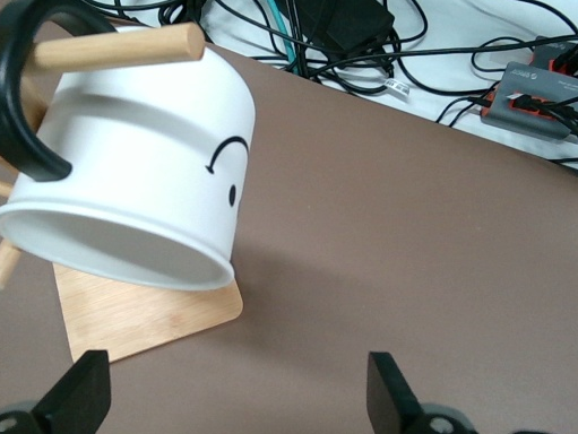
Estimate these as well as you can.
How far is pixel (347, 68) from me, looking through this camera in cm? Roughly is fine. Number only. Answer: 53
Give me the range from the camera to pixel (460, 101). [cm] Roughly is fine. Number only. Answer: 53
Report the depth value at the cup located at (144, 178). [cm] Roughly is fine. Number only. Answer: 14
